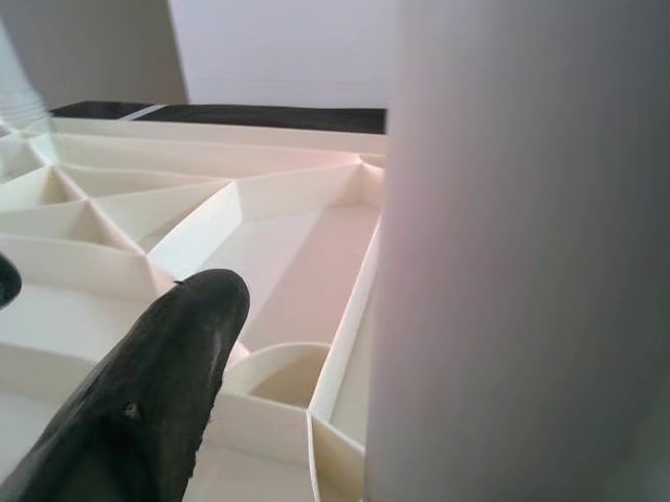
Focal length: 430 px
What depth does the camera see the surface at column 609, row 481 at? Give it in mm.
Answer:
about 86mm
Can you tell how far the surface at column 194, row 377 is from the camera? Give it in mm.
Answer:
about 69mm
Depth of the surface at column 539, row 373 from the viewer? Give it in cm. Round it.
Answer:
about 9cm
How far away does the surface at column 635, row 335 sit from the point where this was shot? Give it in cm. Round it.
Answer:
about 8cm
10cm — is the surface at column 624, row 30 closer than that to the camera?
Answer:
yes
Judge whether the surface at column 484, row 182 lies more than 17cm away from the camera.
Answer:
no
